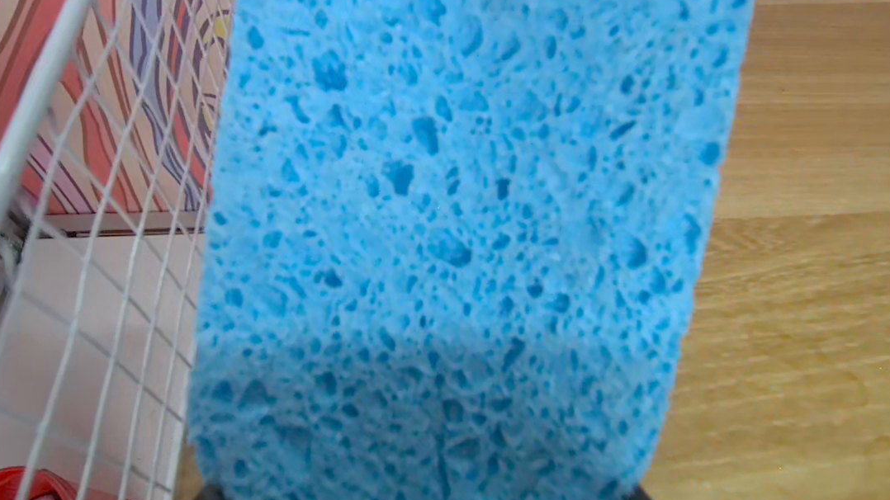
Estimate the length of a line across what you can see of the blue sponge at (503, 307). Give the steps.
Actual size ≈ 6.4 cm
Endpoints: (204, 254), (682, 340)
Size in pixels = √((682 − 204)² + (340 − 254)²) = 486 px
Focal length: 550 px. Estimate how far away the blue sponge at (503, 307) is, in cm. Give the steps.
Distance from the camera = focal length × actual size ÷ size in pixels = 550 × 6.4 ÷ 486 = 7.2 cm
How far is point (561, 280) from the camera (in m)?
0.07
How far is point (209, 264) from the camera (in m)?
0.07
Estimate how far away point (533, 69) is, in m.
0.07
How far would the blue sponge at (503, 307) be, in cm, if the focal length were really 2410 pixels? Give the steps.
Distance from the camera = focal length × actual size ÷ size in pixels = 2410 × 6.4 ÷ 486 = 31.7 cm
